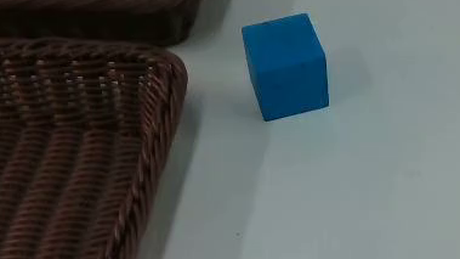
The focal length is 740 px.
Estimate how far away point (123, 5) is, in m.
0.51
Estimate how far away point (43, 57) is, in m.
0.49
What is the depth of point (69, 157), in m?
0.49
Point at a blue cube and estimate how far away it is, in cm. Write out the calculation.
Pixel: (285, 66)
Edge pixels: (276, 20), (298, 113)
Span in the image = sqrt((298 - 276)**2 + (113 - 20)**2) = 96 px
Actual span ~ 6.7 cm
Distance from the camera = focal length * actual span / span in the image = 740 * 6.7 / 96 = 51.6 cm
